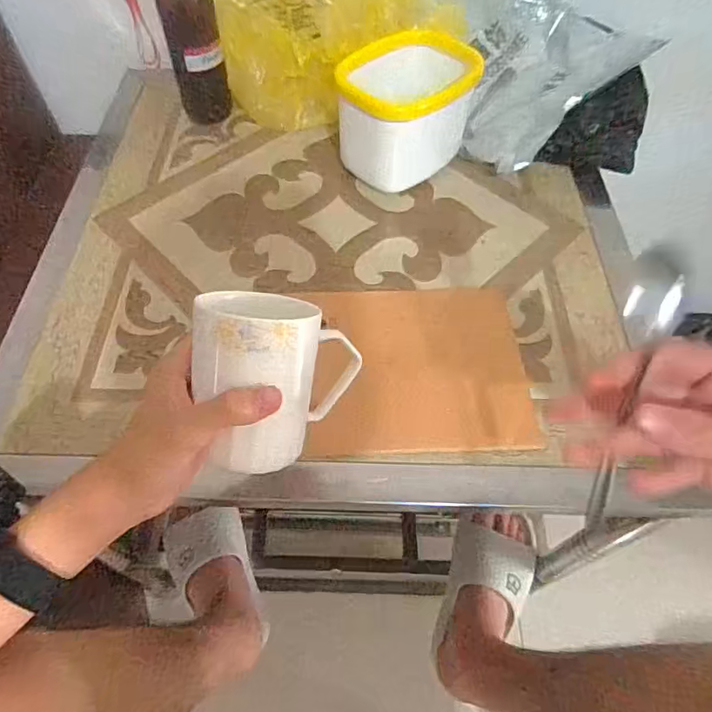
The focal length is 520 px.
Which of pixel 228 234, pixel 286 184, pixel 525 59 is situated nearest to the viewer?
pixel 228 234

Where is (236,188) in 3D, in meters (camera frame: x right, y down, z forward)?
(-0.145, -0.200, 0.617)

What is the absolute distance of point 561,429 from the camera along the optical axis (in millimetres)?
476

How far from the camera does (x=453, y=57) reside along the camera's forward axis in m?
0.591

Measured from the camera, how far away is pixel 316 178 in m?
0.647

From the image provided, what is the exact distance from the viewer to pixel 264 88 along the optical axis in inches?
26.33

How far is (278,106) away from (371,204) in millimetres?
194

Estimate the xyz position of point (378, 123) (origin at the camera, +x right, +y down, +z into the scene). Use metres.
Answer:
(0.023, -0.257, 0.577)

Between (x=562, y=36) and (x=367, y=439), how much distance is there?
61.2 cm

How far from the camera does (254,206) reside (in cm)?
60.7

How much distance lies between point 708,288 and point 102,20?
139.4 cm

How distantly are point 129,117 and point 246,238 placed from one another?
0.926ft

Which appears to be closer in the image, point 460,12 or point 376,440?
point 376,440

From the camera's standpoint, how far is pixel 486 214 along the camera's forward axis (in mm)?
636

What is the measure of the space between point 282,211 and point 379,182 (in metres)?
0.121

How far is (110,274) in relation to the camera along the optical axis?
524mm

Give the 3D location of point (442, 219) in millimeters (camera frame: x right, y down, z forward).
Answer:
(102, -164, 631)

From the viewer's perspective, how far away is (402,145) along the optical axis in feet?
1.946

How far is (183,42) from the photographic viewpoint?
63.1 centimetres

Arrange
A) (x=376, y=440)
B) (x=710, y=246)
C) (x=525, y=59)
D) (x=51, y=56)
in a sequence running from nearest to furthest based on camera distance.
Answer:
(x=376, y=440)
(x=525, y=59)
(x=51, y=56)
(x=710, y=246)

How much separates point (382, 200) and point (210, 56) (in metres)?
0.281

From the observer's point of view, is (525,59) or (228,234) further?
(525,59)
